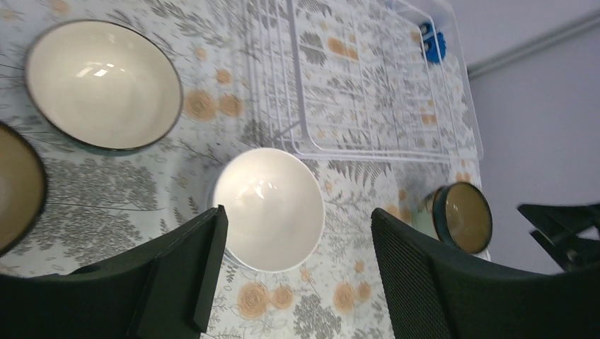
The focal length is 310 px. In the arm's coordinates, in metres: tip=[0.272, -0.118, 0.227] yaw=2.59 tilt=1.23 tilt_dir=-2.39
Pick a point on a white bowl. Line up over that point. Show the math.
White bowl: at (267, 191)
Spot straight below the gripper: (175, 233)
Error right in the picture ≈ 0.085 m
Error up in the picture ≈ 0.050 m
Picture right, in the arm's axes = (cos(yaw), sin(yaw)) = (cos(2.59), sin(2.59)) = (-0.852, 0.524)
Picture up, in the arm's axes = (-sin(yaw), cos(yaw)) = (-0.524, -0.852)
Move = error right × picture right + error up × picture up = 0.085 × (-0.852, 0.524) + 0.050 × (-0.524, -0.852) = (-0.099, 0.002) m
Goal = tip + move = (0.272, -0.118) + (-0.099, 0.002) = (0.173, -0.116) m
Distance to move = √((-0.099)² + 0.002²) = 0.099 m
Lined up before the move (within 0.02 m)? 0.099 ≥ 0.02, so no
